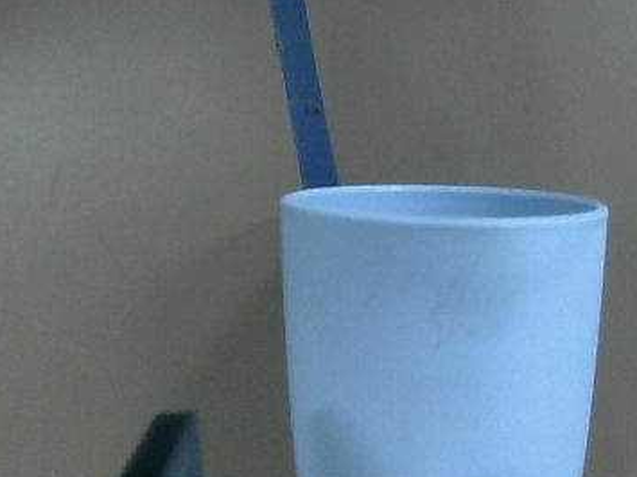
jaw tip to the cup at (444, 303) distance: 0.024 meters
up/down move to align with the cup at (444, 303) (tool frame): 0.021 meters up
